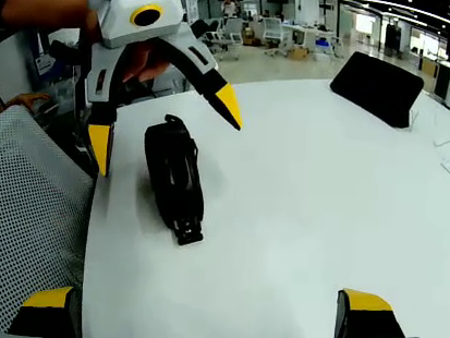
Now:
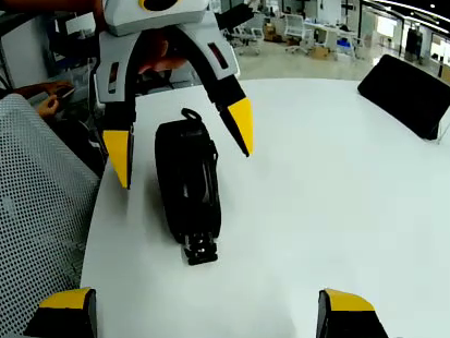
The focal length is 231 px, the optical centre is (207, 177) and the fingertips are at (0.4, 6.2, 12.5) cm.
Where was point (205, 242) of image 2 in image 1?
[191, 224]
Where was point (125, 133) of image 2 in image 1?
[107, 128]
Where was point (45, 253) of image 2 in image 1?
[48, 250]
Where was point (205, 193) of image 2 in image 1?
[188, 182]
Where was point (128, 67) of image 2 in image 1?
[113, 73]
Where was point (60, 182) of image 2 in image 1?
[60, 187]
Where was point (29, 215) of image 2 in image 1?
[33, 216]
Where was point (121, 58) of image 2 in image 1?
[108, 66]
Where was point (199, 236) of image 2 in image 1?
[186, 220]
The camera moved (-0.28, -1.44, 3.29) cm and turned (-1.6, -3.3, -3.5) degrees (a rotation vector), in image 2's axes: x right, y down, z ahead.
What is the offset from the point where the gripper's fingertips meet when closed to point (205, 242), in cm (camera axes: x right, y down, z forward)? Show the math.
In image 1: (191, 224)
Lens distortion: small
Without the rotation = (191, 224) rotated by (1.6, 3.3, 3.5) degrees = (202, 217)
Disparity in y = 217 − 242 = -25 px
Pixels from centre = 217 − 177 = 40 px
Depth = (focal length × move down − pixels from centre × move ahead) ÷ disparity = (231 × (-1.44) − 40 × 3.29) ÷ (-25) = (-332.64 − 131.6) ÷ (-25) = -464.24 ÷ (-25) = 18.6 cm
Right of the camera ≈ -0.1 cm
Down from the camera ≈ 5.4 cm
From the fingertips = (right, down, depth) − fingertips = (-0.1, 5.4, 18.6) − (0.4, 6.2, 12.5) = (-0.5, -0.8, 6.1) cm
Between the fingers? no
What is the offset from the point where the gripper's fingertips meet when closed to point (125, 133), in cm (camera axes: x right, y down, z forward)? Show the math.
In image 1: (107, 128)
Lens distortion: too large to triangulate
Depth by eye ≈ 17.4 cm
Right of the camera ≈ -6.5 cm
Down from the camera ≈ -3.5 cm
From the fingertips = (right, down, depth) − fingertips = (-6.5, -3.5, 17.4) − (0.4, 6.2, 12.5) = (-6.9, -9.7, 4.9) cm
Between the fingers? no
